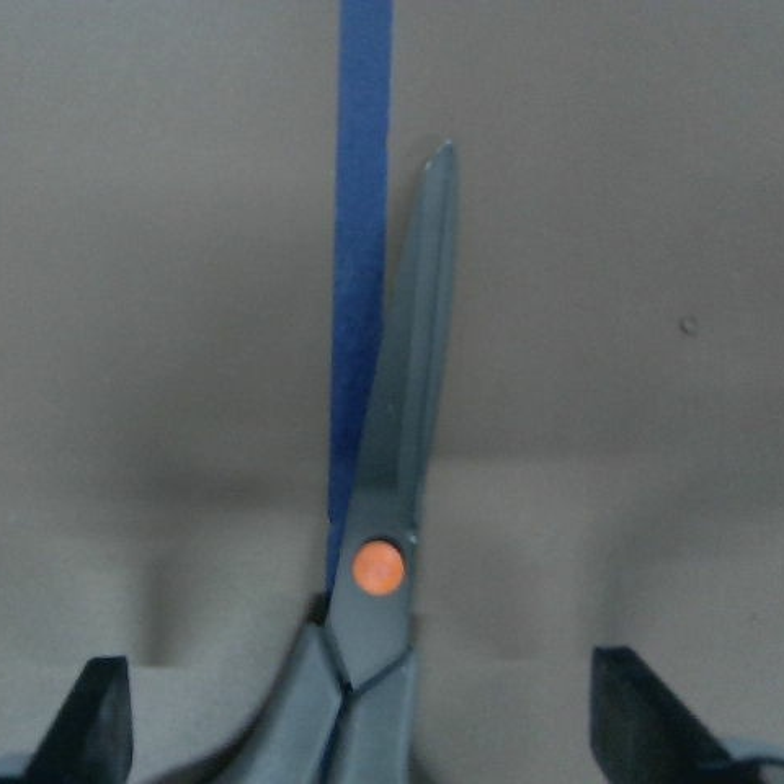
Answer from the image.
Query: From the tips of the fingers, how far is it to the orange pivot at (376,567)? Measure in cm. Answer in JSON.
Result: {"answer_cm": 3.0}
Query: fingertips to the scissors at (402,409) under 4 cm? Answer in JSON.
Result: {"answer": false}
